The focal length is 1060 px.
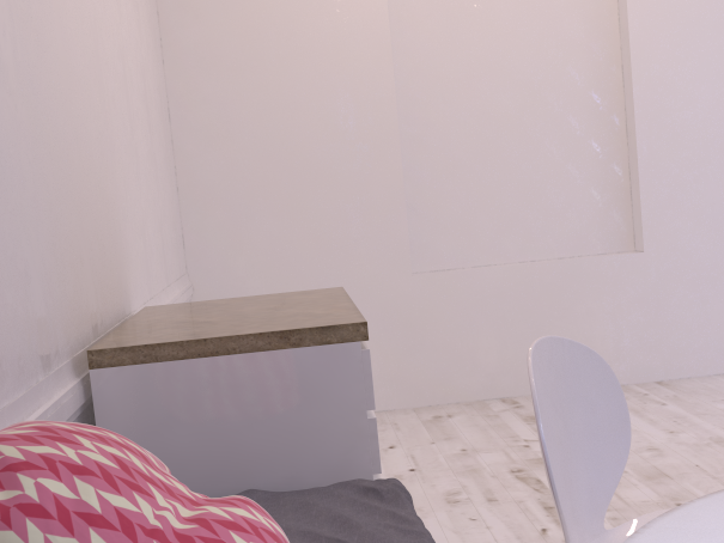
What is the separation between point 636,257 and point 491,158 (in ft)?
3.03

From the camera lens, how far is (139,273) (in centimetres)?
374

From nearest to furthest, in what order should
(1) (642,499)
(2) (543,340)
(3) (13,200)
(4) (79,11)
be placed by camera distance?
(2) (543,340), (3) (13,200), (4) (79,11), (1) (642,499)

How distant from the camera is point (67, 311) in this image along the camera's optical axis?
2.49 meters

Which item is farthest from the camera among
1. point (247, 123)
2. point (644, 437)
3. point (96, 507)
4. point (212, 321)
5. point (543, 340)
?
point (247, 123)

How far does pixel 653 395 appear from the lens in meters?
5.32

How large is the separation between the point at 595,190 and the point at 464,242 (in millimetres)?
754

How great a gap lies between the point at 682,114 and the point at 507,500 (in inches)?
105

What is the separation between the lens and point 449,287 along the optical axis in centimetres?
554

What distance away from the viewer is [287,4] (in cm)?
538

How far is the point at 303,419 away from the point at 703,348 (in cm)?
372

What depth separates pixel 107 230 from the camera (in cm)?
316

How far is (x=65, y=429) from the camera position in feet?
4.52

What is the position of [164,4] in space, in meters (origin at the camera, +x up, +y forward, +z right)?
(1.33, 5.34, -0.99)

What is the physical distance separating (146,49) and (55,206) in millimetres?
2369

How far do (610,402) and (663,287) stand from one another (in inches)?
145

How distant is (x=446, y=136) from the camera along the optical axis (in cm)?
563

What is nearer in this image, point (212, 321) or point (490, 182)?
point (212, 321)

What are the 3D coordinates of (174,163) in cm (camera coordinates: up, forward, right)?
(55, 538, -95)

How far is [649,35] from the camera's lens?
5.53 metres

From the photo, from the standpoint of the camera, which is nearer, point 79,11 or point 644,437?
point 79,11

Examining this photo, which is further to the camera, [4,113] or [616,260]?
[616,260]

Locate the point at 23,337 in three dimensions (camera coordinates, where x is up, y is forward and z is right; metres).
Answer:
(-0.13, 2.06, -0.66)
